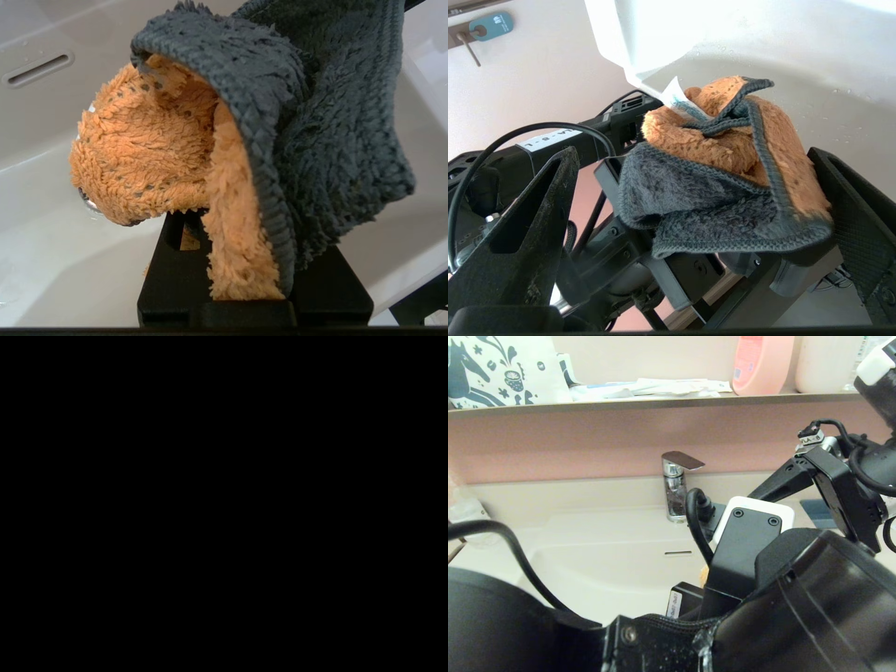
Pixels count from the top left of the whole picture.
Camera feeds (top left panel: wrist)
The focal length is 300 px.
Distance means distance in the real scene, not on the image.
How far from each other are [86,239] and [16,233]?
0.077m

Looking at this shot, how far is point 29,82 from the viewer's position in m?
0.309

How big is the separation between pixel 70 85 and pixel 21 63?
0.050m

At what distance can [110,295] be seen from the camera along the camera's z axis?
311mm

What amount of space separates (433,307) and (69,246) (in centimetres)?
44.3

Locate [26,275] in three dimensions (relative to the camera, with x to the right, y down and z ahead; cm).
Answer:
(-21.2, 11.5, 30.8)

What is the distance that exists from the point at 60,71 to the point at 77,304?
24.9 centimetres

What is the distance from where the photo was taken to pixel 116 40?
0.321m

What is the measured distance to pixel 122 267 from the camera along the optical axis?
319 millimetres

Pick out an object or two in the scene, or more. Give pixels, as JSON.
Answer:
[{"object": "chrome drain stopper", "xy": [85, 198]}, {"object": "towel", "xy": [232, 140]}]

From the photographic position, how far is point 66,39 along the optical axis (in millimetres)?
303

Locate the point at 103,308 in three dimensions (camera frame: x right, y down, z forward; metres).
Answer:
(-0.127, 0.148, 0.307)

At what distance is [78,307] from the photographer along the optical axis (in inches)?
12.03

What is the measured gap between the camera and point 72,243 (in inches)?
12.59

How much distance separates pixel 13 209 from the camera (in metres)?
0.323
